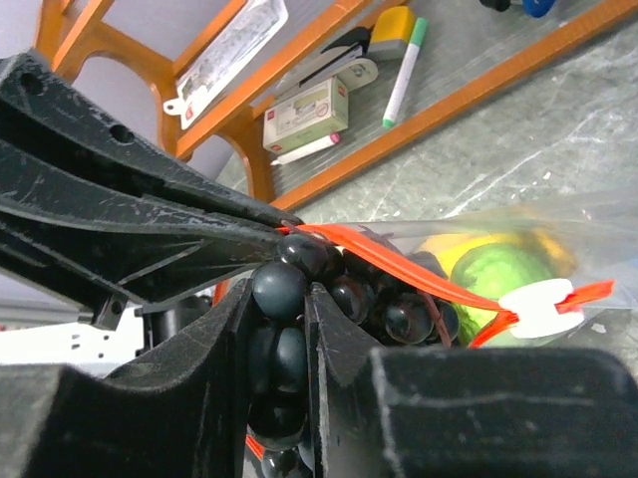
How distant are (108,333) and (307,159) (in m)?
0.307

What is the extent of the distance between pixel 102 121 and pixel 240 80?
299 millimetres

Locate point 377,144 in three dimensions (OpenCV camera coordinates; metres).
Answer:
(0.062, -0.102, 0.472)

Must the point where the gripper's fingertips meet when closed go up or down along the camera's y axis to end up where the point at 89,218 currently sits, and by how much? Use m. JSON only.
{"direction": "up", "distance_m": 0.025}

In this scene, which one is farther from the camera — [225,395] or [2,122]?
[2,122]

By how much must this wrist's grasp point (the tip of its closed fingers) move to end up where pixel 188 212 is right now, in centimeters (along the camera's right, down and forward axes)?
(-3.5, -2.8, 0.9)

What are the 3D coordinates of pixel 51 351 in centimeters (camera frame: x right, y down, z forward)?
(-26.6, 11.1, 41.5)

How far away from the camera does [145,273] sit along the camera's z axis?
0.176 metres

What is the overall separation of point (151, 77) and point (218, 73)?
10.4 centimetres

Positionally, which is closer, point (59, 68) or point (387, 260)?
point (387, 260)

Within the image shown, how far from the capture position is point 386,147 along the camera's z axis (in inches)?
18.27

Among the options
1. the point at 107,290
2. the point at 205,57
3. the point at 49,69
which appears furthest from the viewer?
the point at 205,57

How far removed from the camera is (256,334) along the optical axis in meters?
0.128

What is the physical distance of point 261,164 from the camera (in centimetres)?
59.1

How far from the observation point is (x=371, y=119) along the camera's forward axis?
49.9 centimetres

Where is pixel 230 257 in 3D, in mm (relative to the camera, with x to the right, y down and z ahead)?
(-37, 8, 177)

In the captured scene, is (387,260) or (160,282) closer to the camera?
(387,260)

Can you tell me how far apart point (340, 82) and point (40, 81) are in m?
0.402

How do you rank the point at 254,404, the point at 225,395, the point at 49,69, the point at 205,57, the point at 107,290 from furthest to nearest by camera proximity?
the point at 205,57
the point at 107,290
the point at 49,69
the point at 254,404
the point at 225,395

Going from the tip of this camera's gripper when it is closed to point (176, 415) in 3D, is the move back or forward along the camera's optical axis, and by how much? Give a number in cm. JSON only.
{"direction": "back", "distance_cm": 9.9}

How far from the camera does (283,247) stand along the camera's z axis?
15.0 centimetres

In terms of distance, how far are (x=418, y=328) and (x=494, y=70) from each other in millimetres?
332

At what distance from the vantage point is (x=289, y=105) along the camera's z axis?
1.750 feet

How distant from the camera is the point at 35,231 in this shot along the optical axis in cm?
14.9

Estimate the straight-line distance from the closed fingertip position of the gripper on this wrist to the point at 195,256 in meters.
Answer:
0.050

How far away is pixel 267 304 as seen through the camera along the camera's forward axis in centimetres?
13.0

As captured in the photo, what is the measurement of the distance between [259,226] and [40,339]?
37.6cm
